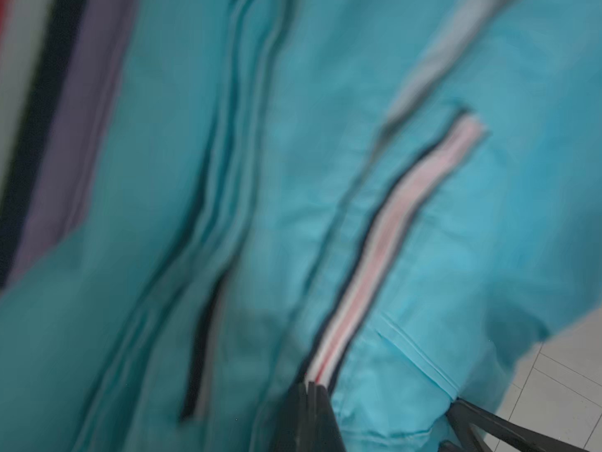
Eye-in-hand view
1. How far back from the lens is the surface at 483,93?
Its depth is about 7.4 centimeters.
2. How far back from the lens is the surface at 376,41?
Its depth is about 6.4 centimeters.
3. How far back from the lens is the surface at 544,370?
Its depth is about 59.3 centimeters.
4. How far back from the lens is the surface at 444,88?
Its depth is about 7.2 centimeters.
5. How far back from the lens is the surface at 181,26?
Its depth is about 5.9 centimeters.
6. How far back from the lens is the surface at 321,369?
Its depth is about 11.9 centimeters.
